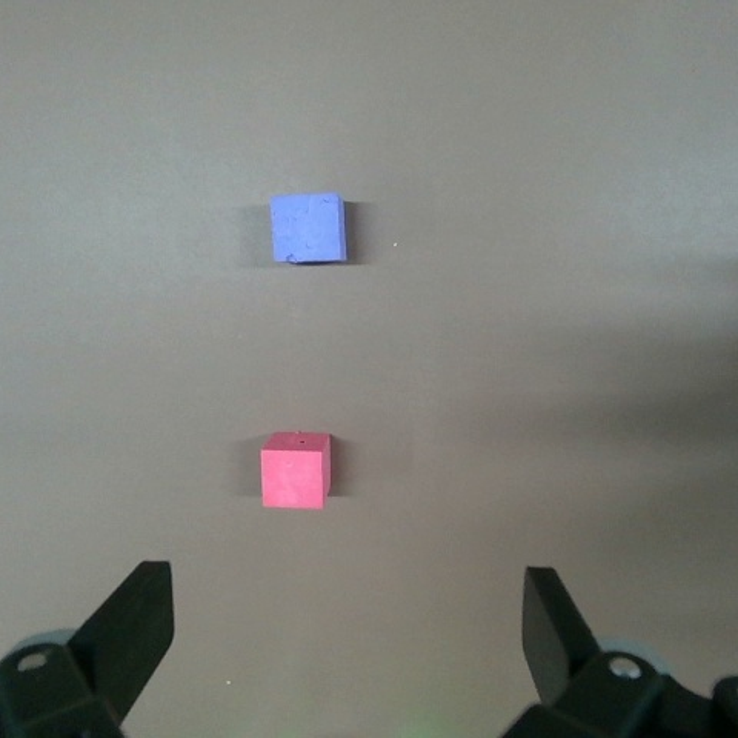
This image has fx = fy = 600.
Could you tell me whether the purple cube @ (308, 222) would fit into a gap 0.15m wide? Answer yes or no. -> Yes
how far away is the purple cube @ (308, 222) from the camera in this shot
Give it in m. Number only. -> 0.537
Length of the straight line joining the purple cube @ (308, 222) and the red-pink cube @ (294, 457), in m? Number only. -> 0.221
